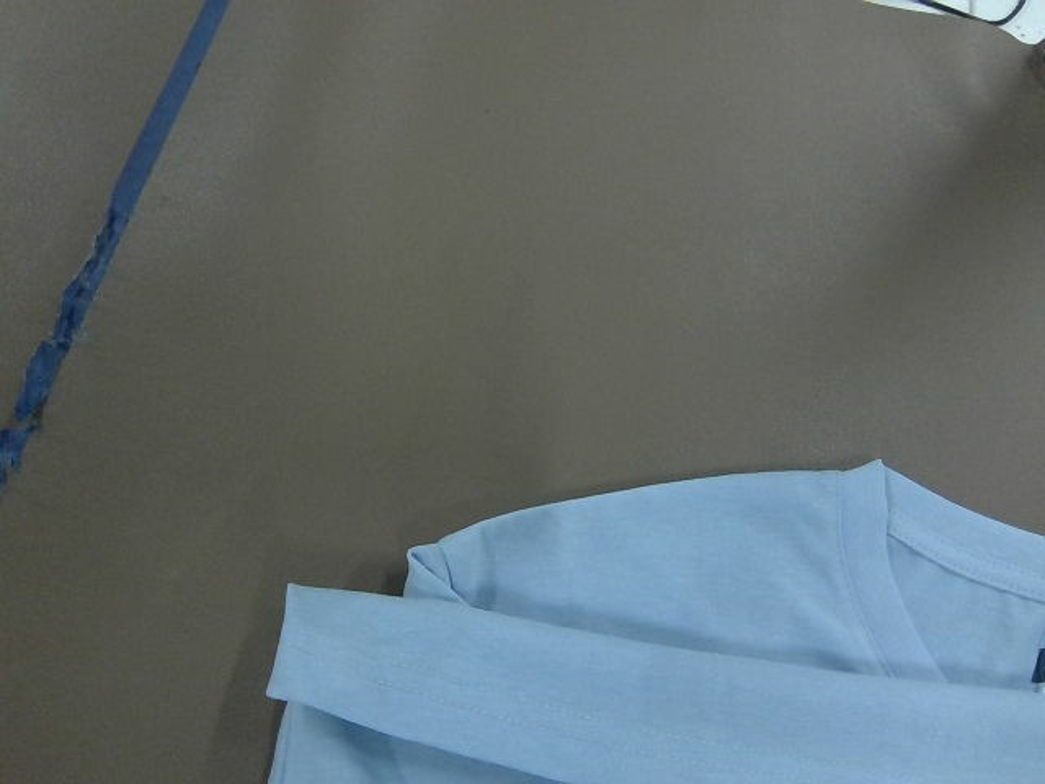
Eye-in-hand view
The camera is 25.9 cm above the work surface.
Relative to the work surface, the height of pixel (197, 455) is 0.0 cm.
